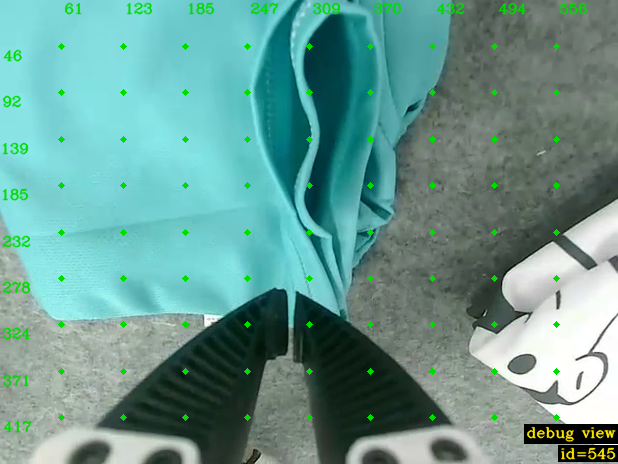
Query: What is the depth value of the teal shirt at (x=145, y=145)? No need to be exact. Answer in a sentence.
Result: In camera coordinates, the teal shirt at (x=145, y=145) has a depth of 18 centimeters.
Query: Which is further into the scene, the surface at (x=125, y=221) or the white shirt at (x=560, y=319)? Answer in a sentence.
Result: Between the white shirt at (x=560, y=319) and the surface at (x=125, y=221), the one that lies farther from the camera is the surface at (x=125, y=221).
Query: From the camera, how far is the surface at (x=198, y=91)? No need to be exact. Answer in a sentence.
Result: Measured from the camera, the surface at (x=198, y=91) is 17 centimeters away.
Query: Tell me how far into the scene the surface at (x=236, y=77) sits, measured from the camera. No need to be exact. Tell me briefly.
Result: The surface at (x=236, y=77) sits 17 centimeters from the camera.
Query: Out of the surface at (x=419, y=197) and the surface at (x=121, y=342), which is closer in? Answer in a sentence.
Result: Out of the surface at (x=419, y=197) and the surface at (x=121, y=342), closest to the camera is the surface at (x=419, y=197).
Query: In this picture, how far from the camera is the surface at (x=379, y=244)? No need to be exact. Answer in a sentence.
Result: The estimated depth of the surface at (x=379, y=244) from the camera is 21 centimeters.
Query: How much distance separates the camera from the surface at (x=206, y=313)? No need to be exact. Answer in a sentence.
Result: From where the picture was taken, the surface at (x=206, y=313) is about 22 centimeters away.
